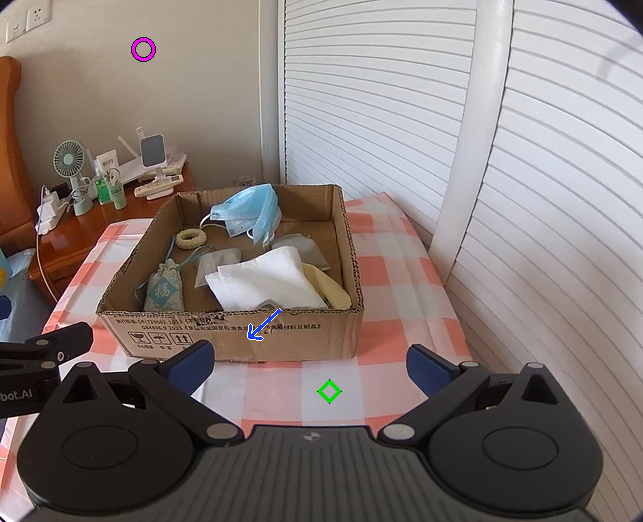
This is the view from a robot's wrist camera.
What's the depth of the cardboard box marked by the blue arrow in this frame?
25.6 cm.

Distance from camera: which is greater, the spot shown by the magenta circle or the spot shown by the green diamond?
The spot shown by the magenta circle.

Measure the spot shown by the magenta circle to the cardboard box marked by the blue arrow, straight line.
93.3 cm.

